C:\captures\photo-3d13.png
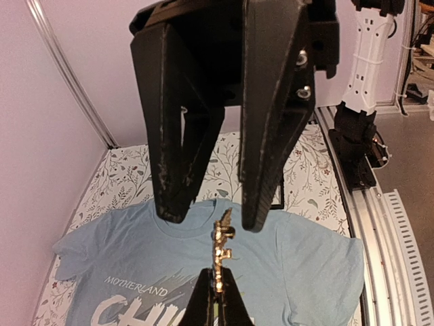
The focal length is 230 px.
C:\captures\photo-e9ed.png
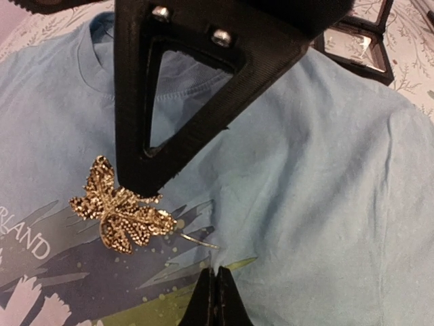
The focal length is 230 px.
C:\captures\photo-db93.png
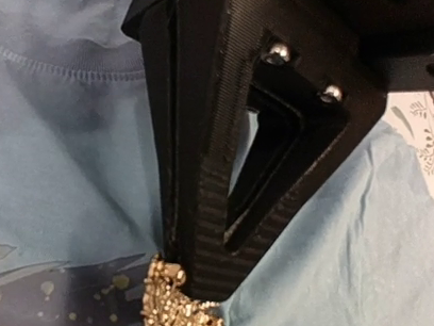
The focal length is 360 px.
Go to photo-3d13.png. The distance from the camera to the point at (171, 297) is 37 cm.
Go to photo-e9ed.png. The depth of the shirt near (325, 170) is 12 cm.
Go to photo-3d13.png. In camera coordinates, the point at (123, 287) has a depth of 40 cm.
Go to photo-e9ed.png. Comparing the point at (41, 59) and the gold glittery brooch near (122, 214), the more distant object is the point at (41, 59).
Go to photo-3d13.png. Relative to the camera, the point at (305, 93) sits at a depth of 10 cm.
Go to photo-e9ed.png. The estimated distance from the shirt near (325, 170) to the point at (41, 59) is 30 cm.
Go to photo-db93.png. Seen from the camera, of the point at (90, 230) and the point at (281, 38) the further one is the point at (90, 230).
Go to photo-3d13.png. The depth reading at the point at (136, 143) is 82 cm.
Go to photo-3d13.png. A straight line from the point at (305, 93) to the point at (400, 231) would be 43 cm long.
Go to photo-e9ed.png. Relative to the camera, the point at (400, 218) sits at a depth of 10 cm.
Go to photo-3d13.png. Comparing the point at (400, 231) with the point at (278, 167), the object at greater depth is the point at (400, 231).
